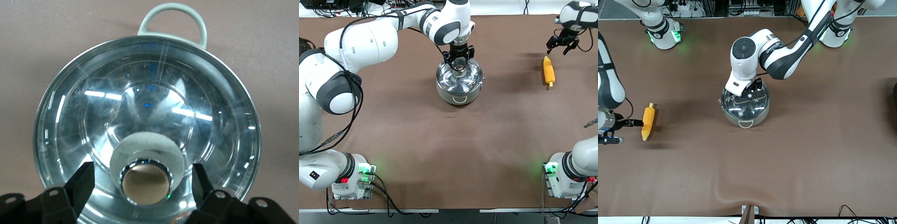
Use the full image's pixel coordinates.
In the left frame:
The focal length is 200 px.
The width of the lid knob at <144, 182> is 0.036 m.
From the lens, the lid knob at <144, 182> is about 0.151 m away.
